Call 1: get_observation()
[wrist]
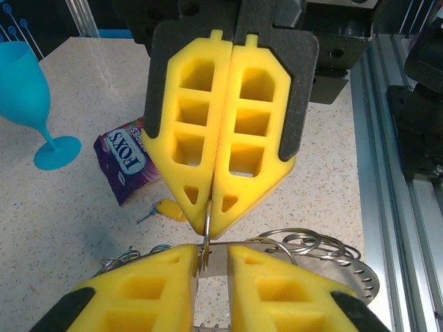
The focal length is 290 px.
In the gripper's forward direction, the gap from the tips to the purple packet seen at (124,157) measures twenty-nine centimetres.
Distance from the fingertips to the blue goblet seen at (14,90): thirty-five centimetres.
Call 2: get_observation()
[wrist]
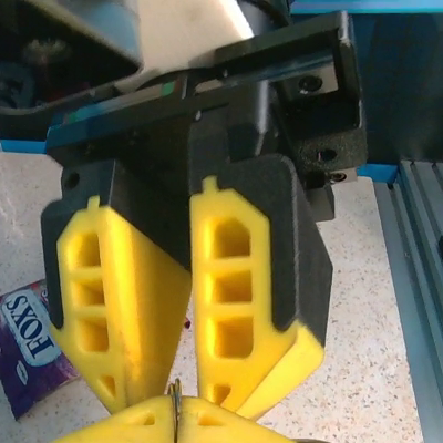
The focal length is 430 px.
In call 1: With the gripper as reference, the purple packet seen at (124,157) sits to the left.
